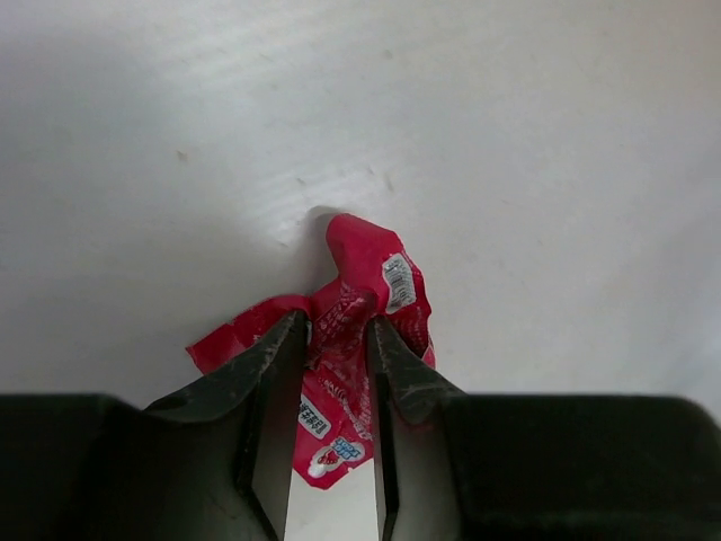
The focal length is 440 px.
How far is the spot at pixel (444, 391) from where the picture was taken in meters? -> about 0.083 m
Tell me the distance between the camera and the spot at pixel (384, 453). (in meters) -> about 0.084 m
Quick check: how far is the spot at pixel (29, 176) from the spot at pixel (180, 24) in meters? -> about 0.053 m
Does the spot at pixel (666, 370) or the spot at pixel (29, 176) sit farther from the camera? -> the spot at pixel (666, 370)
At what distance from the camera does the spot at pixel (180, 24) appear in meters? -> about 0.111 m
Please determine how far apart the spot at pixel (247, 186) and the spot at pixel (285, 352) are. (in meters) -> about 0.052 m
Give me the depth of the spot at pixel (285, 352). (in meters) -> about 0.112 m
